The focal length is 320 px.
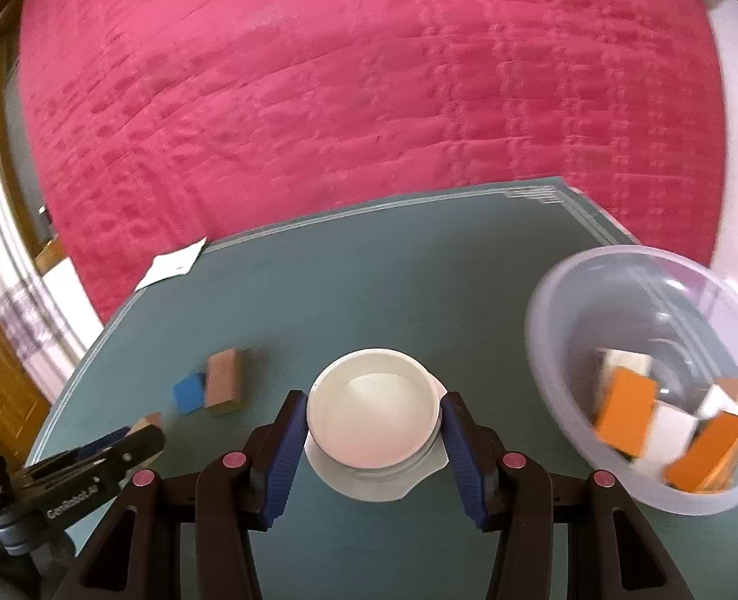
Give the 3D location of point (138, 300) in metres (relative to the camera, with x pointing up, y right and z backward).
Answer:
(0.005, -0.405, -0.457)

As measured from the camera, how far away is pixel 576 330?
198mm

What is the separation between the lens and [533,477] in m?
0.064

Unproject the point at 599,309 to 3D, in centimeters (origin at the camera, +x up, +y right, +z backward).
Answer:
(-0.6, 18.2, -20.5)

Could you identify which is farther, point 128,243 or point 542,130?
point 128,243

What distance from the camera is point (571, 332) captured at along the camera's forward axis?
7.71 inches

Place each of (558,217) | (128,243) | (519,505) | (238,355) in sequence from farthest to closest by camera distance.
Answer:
(128,243)
(558,217)
(238,355)
(519,505)

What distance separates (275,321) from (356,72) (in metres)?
0.372

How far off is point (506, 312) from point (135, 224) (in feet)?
2.329

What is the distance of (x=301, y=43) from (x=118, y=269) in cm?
65.1

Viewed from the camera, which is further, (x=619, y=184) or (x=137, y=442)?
(x=619, y=184)

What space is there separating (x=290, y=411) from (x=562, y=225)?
14.35 inches

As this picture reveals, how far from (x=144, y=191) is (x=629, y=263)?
2.524ft

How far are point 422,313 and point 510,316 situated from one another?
7.3 centimetres

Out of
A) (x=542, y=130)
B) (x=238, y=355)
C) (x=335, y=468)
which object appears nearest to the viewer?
(x=335, y=468)

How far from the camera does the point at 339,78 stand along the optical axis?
393 mm

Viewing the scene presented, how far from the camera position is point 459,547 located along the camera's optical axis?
4.61 inches

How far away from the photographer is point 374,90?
0.402 metres

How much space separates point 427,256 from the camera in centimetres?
33.1

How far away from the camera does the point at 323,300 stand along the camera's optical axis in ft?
1.026

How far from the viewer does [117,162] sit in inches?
18.57

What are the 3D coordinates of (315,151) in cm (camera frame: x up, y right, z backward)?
(23.5, -8.5, -46.5)

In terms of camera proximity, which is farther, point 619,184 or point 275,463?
point 619,184
